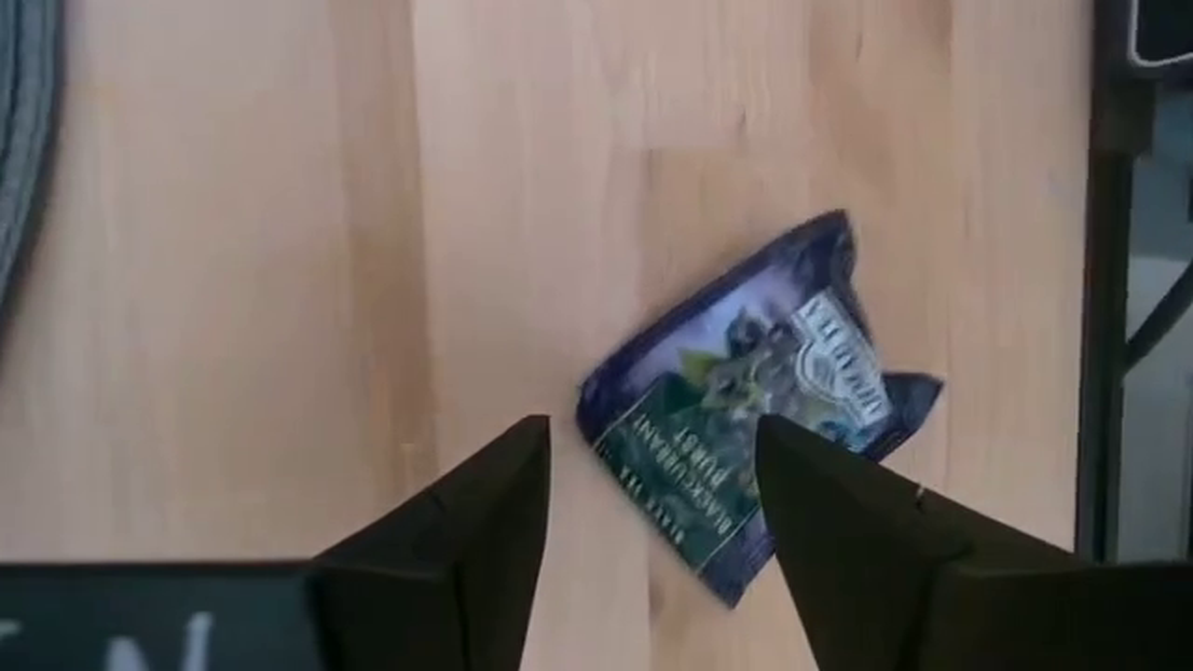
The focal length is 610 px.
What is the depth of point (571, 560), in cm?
13.3
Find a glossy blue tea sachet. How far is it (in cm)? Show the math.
Position in the image: (759, 351)
Edges: (641, 507), (862, 317)
Size in the image = √((862 − 641)² + (507 − 317)²) = 291 px
True size ≈ 6.5 cm
Depth = focal length × true size ÷ size in the image = 610 × 6.5 ÷ 291 = 13.6 cm
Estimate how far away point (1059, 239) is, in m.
0.180
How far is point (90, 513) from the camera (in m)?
0.102
